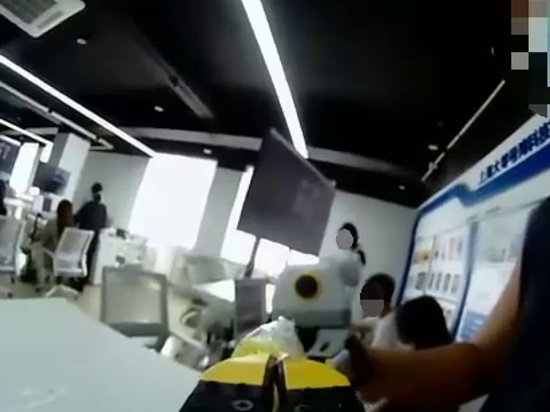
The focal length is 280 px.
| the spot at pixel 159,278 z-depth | 1.55m. |
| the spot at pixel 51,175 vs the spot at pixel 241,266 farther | The spot at pixel 241,266. |
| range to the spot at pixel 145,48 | 2.44m. |
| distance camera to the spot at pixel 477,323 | 1.53m. |
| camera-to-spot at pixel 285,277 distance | 0.25m. |
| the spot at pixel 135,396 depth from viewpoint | 0.55m. |
